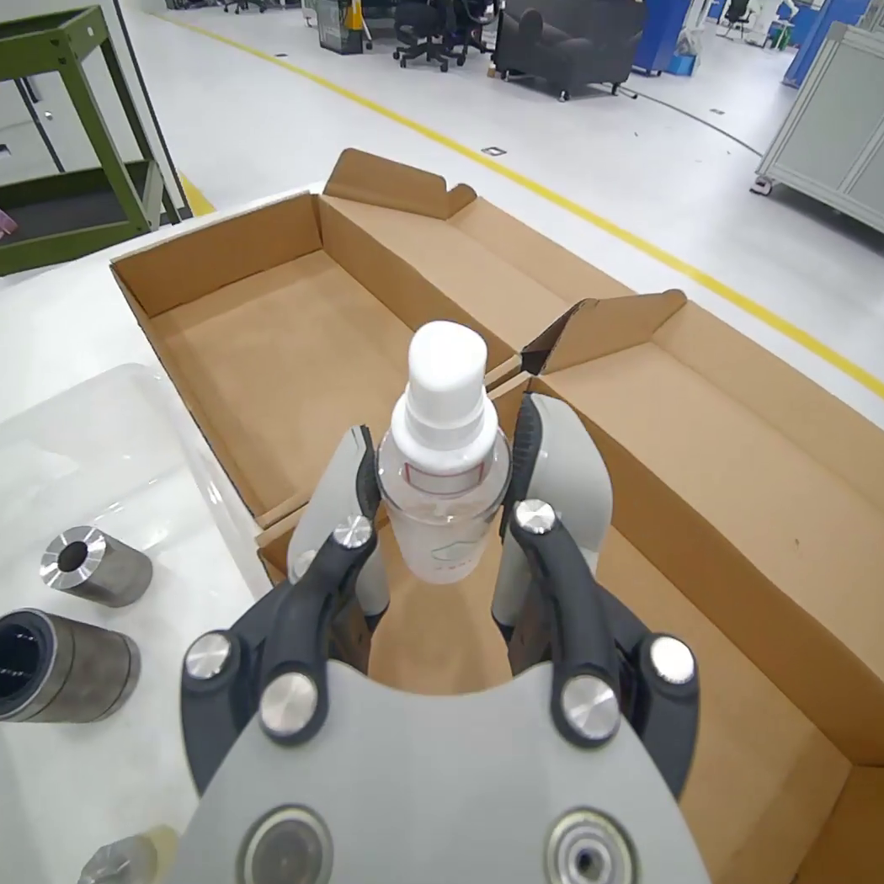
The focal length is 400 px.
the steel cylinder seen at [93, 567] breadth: 4.1 cm
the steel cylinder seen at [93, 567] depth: 21.9 cm
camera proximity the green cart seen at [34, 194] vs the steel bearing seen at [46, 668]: the steel bearing
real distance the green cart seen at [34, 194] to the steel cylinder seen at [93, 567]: 121.7 cm
